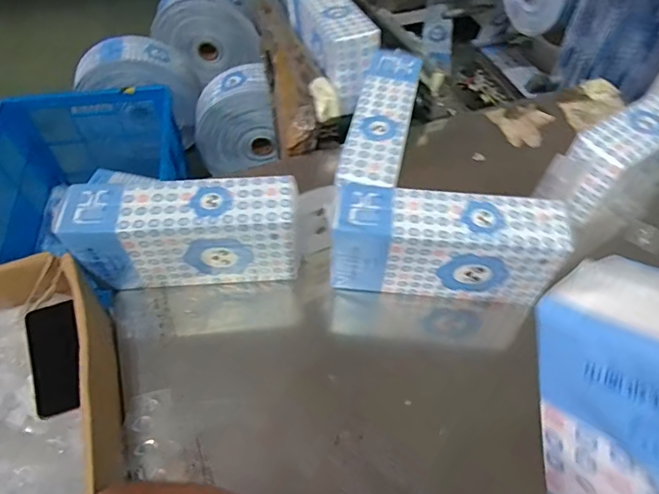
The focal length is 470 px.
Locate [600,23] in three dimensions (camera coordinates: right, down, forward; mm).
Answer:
(903, -746, 1584)

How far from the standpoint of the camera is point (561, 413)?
0.314 metres

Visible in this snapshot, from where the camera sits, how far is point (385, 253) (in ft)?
2.239

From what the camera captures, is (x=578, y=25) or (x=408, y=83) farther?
(x=578, y=25)

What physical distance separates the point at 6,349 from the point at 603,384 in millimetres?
742

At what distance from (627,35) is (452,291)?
1.276 meters

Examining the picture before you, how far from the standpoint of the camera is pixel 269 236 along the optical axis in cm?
68.8

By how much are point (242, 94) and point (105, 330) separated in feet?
3.918

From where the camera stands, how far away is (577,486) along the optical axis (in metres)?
0.313

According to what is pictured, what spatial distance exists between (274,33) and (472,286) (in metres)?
0.867

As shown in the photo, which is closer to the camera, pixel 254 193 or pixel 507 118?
pixel 254 193

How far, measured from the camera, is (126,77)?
1.815m

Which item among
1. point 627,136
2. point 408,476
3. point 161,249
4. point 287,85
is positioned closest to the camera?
point 408,476

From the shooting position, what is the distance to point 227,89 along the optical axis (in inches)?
66.59

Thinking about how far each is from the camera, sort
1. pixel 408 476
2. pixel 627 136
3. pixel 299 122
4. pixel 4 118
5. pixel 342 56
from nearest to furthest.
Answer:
pixel 408 476 → pixel 627 136 → pixel 342 56 → pixel 299 122 → pixel 4 118

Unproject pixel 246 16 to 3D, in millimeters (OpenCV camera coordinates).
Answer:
(-387, -1071, 2211)

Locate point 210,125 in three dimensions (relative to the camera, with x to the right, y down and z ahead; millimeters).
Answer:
(-438, -447, 1752)

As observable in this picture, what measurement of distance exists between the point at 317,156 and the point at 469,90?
4.744ft

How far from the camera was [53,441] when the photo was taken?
0.635 meters

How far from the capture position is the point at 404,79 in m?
0.857

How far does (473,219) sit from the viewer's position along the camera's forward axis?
66.8cm

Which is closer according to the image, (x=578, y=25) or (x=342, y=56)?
(x=342, y=56)

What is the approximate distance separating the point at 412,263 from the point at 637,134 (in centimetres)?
43.1
